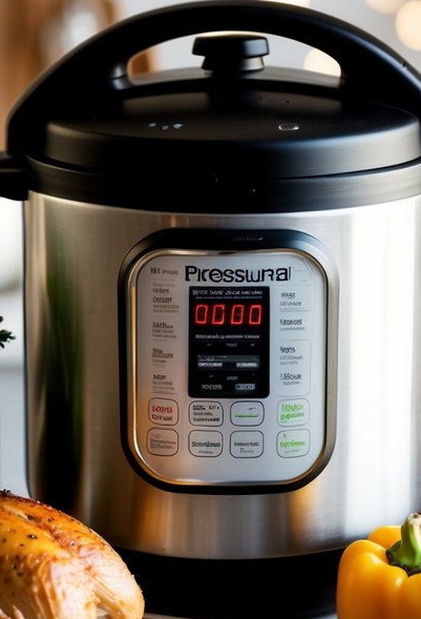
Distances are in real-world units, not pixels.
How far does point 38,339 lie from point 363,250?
271mm

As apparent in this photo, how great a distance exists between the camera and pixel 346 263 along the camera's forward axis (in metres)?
1.05

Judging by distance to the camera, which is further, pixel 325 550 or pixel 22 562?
pixel 325 550

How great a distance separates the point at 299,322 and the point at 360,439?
0.11 meters

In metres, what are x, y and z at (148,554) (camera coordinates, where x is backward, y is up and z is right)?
(-1.07, -0.18, -0.05)

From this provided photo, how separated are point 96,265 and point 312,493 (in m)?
0.23

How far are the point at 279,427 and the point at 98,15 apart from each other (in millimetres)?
2068

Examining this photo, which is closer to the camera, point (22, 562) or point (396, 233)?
point (22, 562)

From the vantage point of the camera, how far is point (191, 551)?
106 cm

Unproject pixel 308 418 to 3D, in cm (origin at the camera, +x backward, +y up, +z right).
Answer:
(-105, -8, 7)

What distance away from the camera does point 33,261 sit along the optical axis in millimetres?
1131

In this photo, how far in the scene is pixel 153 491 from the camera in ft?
3.48

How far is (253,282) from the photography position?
102cm

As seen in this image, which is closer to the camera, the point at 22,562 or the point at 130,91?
the point at 22,562

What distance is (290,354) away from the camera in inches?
40.8

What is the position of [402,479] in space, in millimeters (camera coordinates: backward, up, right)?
(-1116, -133, 151)

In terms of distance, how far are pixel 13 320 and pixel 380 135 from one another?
1618 millimetres

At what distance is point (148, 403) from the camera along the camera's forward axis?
1.05 m

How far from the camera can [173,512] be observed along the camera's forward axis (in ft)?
3.48

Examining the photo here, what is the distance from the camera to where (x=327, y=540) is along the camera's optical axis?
1.08 metres

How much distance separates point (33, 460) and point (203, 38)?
1.20 ft
